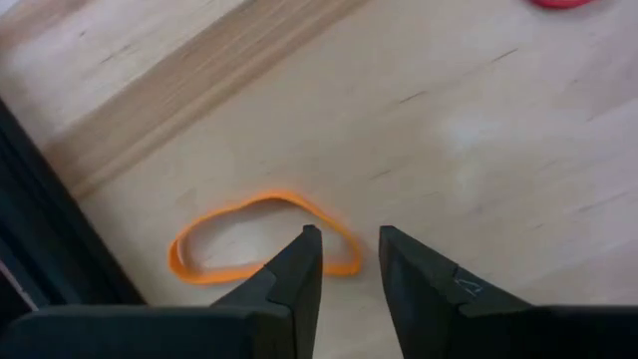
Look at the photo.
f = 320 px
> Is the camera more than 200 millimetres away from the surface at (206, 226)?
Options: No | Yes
No
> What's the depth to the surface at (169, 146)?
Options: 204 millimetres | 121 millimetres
121 millimetres
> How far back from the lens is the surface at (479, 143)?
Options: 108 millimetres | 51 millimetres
108 millimetres
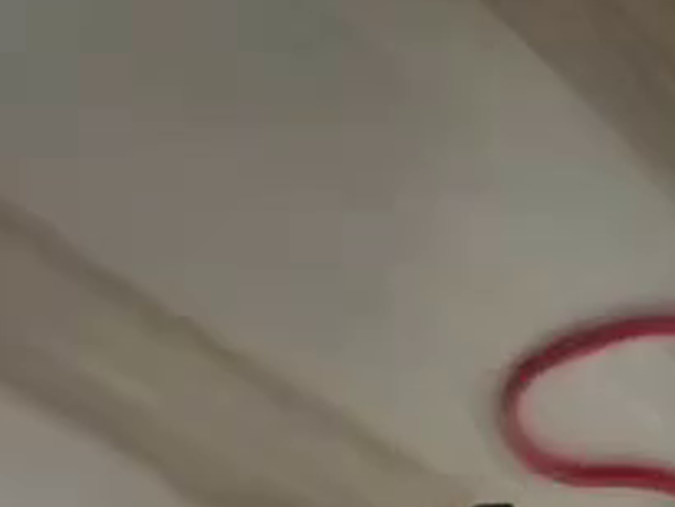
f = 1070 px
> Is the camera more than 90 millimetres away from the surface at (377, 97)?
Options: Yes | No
Yes
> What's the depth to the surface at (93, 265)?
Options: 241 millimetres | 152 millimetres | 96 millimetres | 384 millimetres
152 millimetres
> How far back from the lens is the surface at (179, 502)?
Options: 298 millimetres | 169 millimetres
169 millimetres
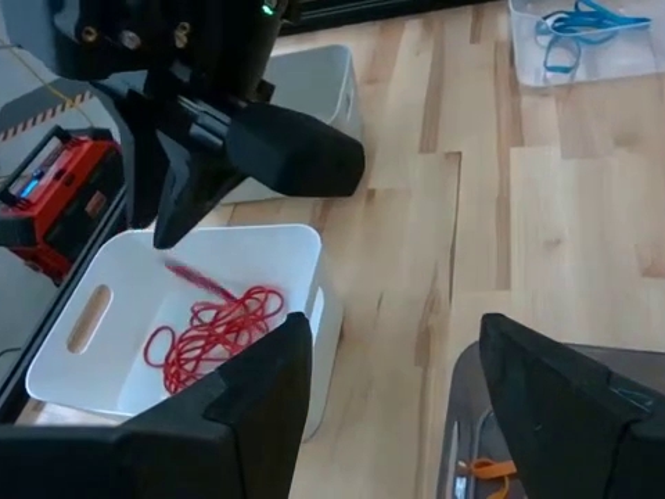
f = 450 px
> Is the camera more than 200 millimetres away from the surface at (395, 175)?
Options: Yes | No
Yes
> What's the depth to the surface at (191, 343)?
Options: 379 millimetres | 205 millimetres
379 millimetres
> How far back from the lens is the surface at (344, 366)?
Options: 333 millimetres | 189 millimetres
333 millimetres
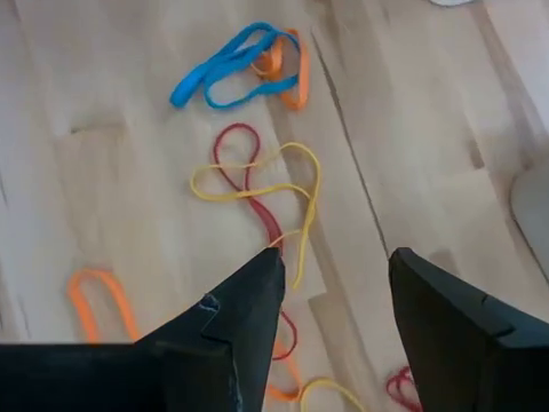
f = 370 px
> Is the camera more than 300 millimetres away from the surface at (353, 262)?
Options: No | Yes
No
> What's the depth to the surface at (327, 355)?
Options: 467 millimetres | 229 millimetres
229 millimetres
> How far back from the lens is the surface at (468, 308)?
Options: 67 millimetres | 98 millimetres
67 millimetres
